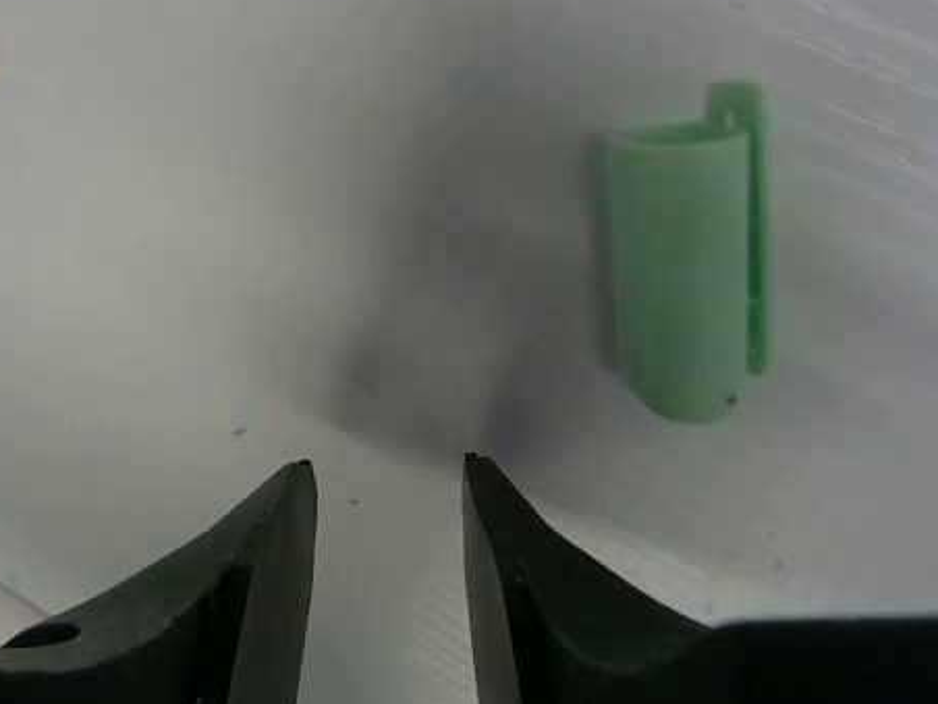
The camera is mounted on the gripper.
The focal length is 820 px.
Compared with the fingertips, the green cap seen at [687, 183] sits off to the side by 45 millimetres to the right.
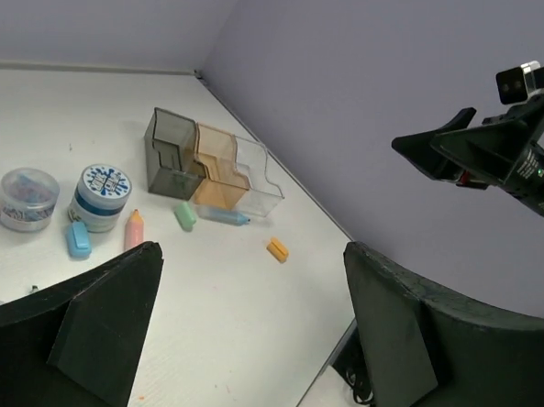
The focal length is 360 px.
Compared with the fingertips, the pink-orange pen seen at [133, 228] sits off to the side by 179 millimetres to the left.
